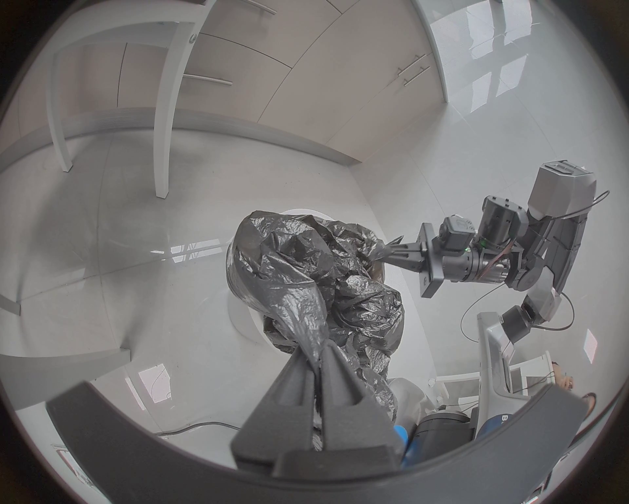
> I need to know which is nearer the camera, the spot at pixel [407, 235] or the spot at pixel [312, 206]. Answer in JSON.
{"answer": "spot at pixel [312, 206]"}
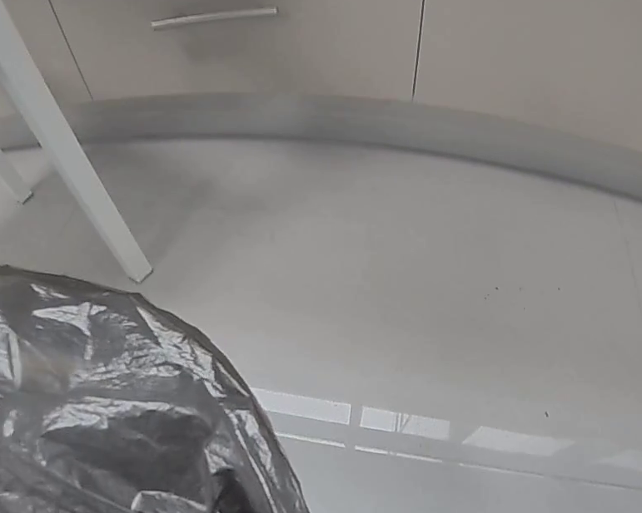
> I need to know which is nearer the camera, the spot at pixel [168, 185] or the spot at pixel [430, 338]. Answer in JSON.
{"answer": "spot at pixel [430, 338]"}
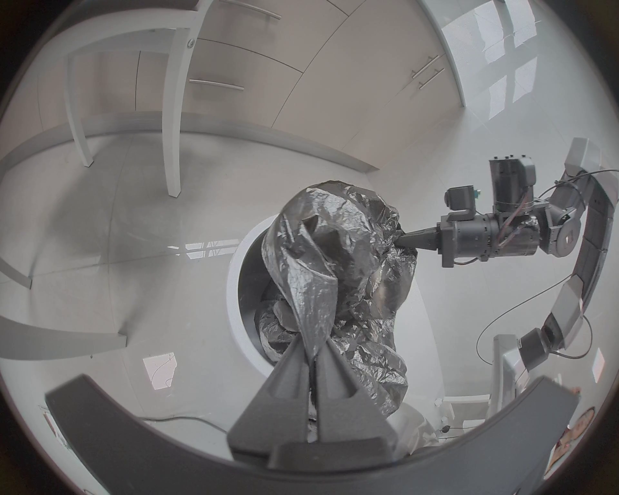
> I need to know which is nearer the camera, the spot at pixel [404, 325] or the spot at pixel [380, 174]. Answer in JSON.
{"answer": "spot at pixel [404, 325]"}
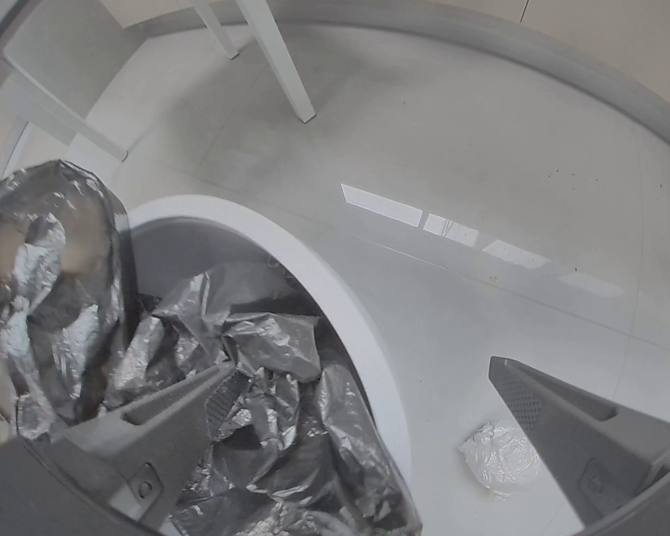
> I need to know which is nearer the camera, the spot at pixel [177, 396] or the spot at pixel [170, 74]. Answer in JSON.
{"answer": "spot at pixel [177, 396]"}
